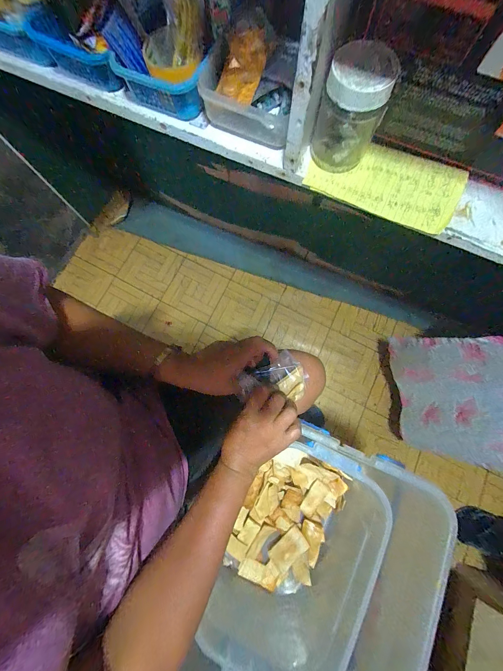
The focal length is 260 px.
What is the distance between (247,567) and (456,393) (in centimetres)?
63.5

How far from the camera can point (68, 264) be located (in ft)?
3.503

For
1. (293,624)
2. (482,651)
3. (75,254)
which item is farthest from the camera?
(75,254)

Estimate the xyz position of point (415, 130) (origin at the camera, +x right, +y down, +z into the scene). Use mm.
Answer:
(210, -262, 330)

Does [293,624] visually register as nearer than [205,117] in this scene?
No

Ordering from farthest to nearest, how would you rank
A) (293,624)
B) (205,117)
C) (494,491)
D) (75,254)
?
(75,254), (494,491), (293,624), (205,117)

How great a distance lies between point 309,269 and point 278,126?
0.715 m

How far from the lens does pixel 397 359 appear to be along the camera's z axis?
2.529 ft

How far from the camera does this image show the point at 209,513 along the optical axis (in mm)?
303

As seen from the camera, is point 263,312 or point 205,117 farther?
point 263,312

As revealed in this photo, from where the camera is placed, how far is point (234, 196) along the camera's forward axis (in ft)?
2.954

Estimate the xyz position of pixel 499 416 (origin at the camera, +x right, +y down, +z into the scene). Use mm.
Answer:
(528, 174, 550)

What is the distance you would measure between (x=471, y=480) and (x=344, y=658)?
0.781 metres

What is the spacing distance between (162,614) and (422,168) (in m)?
0.592

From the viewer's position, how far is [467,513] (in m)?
0.880

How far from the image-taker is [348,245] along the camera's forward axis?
93.3 cm

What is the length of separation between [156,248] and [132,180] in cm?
24.5

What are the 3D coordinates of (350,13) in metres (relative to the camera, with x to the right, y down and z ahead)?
(0.095, -0.308, 0.247)

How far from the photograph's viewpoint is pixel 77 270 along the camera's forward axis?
105.2 centimetres

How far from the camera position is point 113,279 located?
1.045 metres

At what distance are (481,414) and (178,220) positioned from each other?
1139 millimetres

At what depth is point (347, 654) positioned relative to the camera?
379mm

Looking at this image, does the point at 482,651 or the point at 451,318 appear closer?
the point at 482,651
